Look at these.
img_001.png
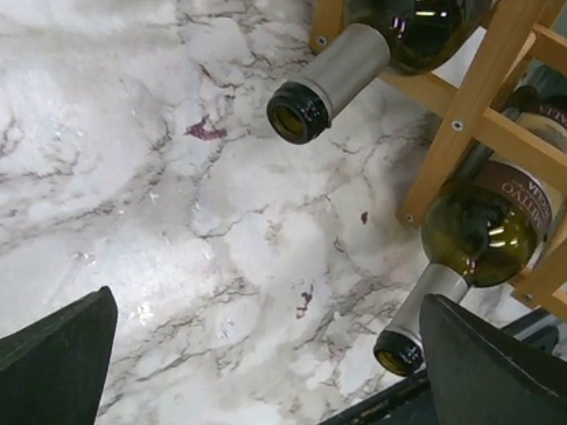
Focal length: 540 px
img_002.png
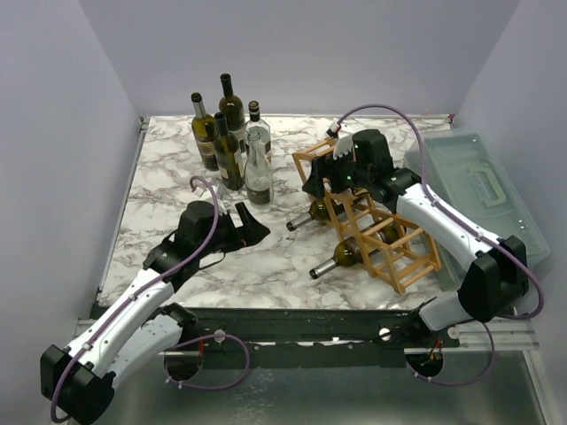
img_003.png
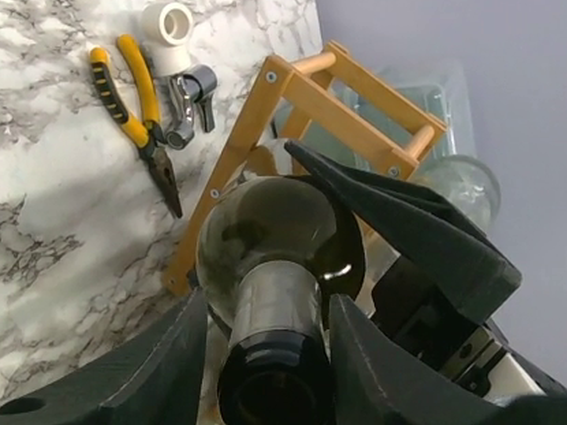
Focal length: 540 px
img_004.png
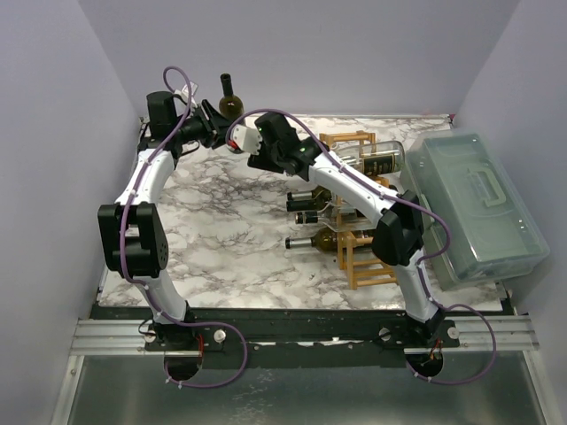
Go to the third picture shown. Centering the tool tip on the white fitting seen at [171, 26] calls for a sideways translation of 10 centimetres left.
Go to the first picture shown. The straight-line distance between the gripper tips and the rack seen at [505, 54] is 21 centimetres.
